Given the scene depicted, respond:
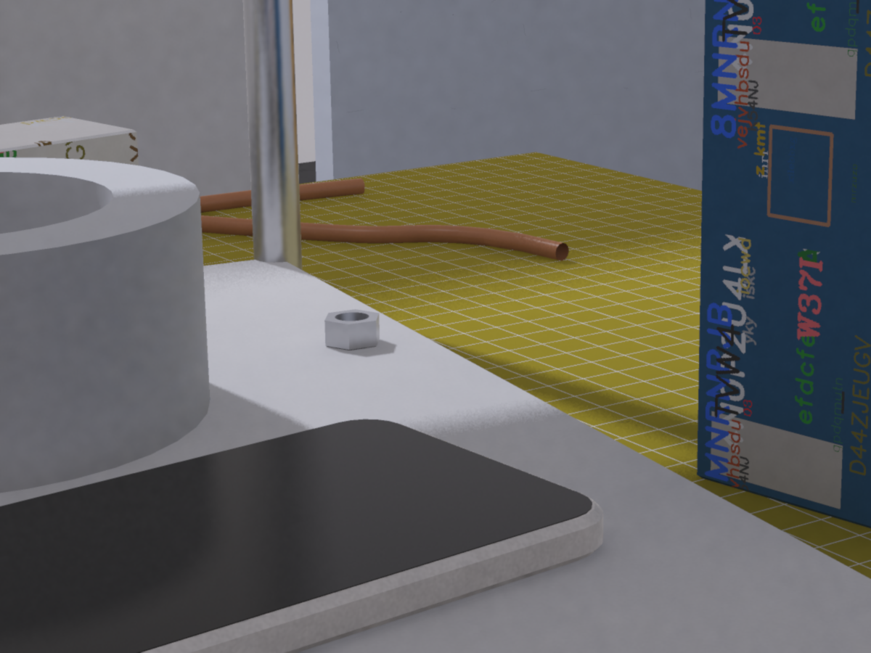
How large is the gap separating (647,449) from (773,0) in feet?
0.369

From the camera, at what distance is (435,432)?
426 mm

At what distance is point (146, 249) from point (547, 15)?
4.652 feet

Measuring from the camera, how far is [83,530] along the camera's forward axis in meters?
0.350

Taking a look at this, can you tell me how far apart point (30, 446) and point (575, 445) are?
11.2 centimetres

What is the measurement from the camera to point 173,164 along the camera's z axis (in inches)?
41.12

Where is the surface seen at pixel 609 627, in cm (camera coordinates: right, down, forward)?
(2.8, 4.9, 32.5)

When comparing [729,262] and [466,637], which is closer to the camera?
[466,637]

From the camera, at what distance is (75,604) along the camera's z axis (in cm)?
31.8

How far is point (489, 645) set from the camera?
1.047 ft

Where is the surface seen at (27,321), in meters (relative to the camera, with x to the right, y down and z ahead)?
(-0.080, -0.001, 0.388)

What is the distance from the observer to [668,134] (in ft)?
6.219

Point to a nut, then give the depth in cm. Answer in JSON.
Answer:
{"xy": [352, 329], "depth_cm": 48.8}

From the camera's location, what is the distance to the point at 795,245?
40.5 cm

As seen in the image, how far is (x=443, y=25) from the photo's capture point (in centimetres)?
173.1

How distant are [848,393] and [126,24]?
678mm

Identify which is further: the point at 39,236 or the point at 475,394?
the point at 475,394

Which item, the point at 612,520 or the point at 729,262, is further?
the point at 729,262
